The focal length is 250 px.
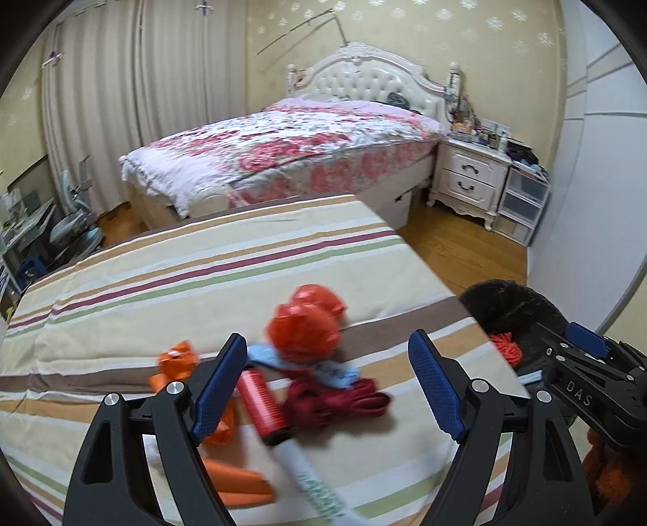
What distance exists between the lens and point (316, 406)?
0.14m

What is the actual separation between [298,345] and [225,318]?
0.315ft

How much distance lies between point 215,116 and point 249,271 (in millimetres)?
3027

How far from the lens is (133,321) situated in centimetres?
20.4

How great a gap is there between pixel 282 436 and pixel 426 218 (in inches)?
68.05

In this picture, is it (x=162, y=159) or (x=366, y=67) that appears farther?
(x=366, y=67)

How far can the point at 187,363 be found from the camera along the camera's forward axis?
0.14m

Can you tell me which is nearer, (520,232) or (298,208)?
(298,208)

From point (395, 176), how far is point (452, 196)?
0.70 metres

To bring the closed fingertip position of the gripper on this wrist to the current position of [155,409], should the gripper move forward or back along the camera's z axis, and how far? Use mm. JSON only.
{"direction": "back", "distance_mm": 75}

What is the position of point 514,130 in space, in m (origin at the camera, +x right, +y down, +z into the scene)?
(1.475, -1.113, 1.288)

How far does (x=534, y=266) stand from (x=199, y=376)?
63.84 inches

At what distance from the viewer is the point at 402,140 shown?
3.471ft

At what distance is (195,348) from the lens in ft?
0.62

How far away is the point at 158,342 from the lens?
189mm

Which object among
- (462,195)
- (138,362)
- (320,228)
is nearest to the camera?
(138,362)

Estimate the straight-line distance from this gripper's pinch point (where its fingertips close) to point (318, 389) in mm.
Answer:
43

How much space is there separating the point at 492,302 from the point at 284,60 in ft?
10.70

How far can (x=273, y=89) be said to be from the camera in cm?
246.6

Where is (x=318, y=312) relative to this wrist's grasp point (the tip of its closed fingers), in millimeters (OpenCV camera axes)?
(-5, -7, 37)

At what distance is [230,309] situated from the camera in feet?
0.73

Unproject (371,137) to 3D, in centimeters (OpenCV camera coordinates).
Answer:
(18.7, -55.9, 91.6)

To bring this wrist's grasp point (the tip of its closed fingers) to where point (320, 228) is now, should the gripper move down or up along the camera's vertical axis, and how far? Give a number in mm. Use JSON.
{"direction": "up", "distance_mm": 91}

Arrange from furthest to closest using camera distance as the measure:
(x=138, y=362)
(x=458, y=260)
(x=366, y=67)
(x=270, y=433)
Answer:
(x=366, y=67)
(x=458, y=260)
(x=138, y=362)
(x=270, y=433)

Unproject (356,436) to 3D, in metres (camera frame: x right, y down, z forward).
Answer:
(0.020, 0.109, 0.138)

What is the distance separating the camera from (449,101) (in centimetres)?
144.1

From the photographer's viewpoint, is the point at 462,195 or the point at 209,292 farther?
the point at 462,195
